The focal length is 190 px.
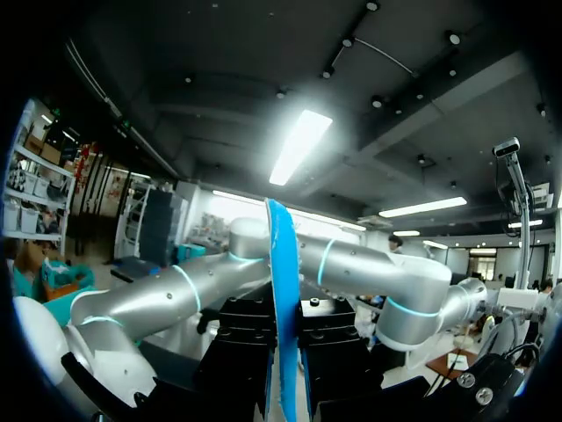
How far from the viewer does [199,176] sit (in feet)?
14.810

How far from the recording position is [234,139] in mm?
3225

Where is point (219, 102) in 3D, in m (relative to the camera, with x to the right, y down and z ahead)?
(-1.035, -1.751, 2.354)

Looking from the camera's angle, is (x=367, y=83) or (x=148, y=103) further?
(x=148, y=103)

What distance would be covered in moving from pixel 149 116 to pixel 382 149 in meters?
3.881

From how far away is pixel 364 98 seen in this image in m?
1.747

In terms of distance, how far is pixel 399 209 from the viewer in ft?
11.453

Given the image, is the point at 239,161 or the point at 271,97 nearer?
the point at 271,97

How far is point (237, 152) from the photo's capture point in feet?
12.071

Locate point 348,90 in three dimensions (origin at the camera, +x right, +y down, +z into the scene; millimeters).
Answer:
(719, -1452, 1705)

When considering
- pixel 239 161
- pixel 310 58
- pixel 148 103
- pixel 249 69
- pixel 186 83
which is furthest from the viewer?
pixel 239 161

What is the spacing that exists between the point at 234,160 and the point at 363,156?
2858 millimetres

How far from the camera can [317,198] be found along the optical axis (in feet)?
15.653

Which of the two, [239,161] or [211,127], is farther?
[239,161]

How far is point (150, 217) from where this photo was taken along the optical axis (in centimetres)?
147.5

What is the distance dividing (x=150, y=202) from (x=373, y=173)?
337.6 centimetres

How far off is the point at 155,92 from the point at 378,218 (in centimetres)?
565.3

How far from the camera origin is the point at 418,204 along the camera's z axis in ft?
10.171

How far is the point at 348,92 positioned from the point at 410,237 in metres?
4.981

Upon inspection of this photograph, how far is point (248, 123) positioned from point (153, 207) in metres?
1.954

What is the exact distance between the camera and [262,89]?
6.600ft

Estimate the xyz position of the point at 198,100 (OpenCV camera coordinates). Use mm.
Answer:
(-1383, -1825, 2297)

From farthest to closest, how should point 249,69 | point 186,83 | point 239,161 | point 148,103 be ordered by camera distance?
point 239,161 → point 148,103 → point 186,83 → point 249,69
